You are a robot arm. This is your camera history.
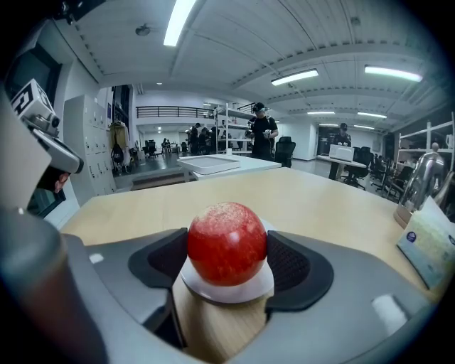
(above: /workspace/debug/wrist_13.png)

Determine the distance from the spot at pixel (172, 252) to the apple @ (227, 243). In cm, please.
About 4.3cm.
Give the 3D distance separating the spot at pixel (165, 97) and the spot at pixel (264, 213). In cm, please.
About 843.1cm.
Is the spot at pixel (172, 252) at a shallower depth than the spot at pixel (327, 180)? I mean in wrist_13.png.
Yes.
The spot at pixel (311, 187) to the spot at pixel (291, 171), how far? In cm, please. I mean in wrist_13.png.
About 21.8cm.
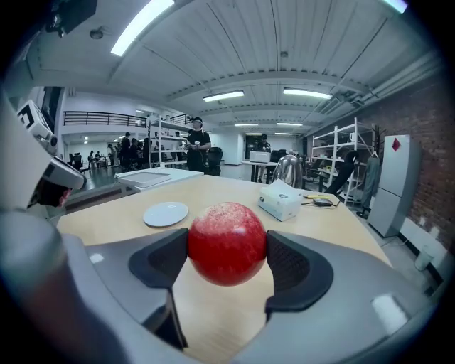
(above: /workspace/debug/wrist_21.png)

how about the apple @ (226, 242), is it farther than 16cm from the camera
No.
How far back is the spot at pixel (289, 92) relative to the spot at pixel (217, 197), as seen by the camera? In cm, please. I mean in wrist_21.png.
About 136.4cm.
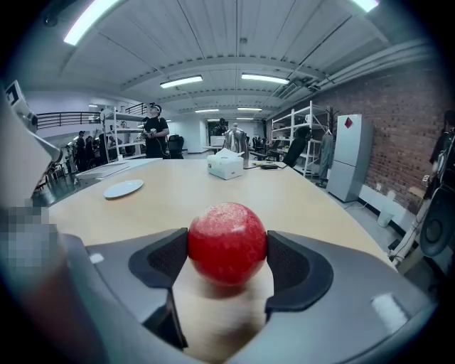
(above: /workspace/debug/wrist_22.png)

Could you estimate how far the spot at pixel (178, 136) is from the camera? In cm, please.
About 259.8cm.
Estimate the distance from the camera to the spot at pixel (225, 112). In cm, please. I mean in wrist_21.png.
About 406.1cm.
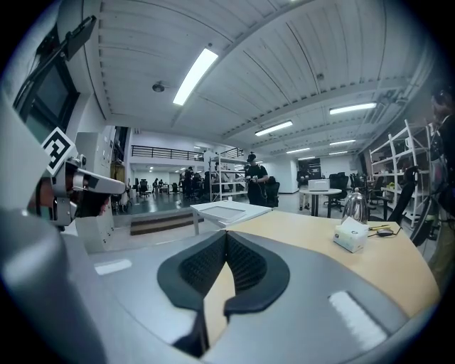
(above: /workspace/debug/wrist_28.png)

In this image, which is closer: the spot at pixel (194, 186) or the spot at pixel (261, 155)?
The spot at pixel (194, 186).
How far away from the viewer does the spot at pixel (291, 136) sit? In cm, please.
About 373.0cm.
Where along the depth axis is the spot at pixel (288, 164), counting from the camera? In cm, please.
About 523.3cm.
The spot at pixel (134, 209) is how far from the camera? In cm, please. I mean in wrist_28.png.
About 255.6cm.
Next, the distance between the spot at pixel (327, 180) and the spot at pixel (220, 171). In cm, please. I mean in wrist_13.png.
About 50.5cm.
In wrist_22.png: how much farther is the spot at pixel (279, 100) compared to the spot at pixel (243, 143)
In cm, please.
About 309.7cm.
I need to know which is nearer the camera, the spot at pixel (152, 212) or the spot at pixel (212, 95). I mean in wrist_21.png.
The spot at pixel (152, 212).
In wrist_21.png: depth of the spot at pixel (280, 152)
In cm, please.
About 361.0cm.
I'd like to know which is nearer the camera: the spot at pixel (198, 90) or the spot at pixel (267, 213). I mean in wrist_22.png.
The spot at pixel (267, 213).
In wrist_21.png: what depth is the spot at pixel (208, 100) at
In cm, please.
About 265.9cm.
